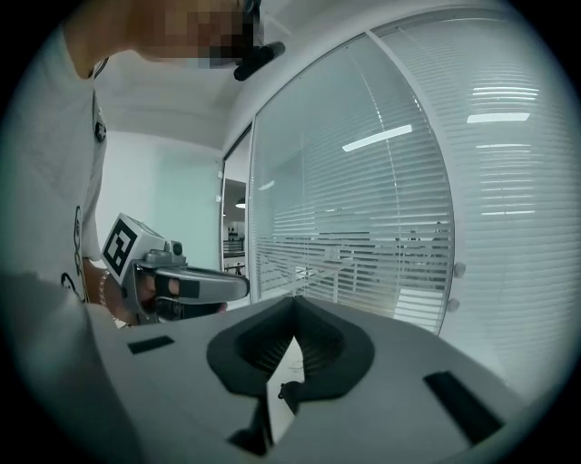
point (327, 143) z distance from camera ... 19.7 inches.
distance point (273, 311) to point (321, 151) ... 23.5 inches.
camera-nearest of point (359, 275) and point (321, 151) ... Point (359, 275).
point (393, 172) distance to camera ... 13.2 inches.
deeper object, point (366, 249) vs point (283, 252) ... Point (283, 252).
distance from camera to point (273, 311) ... 3.2 inches.
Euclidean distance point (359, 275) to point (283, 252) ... 15.3 inches.
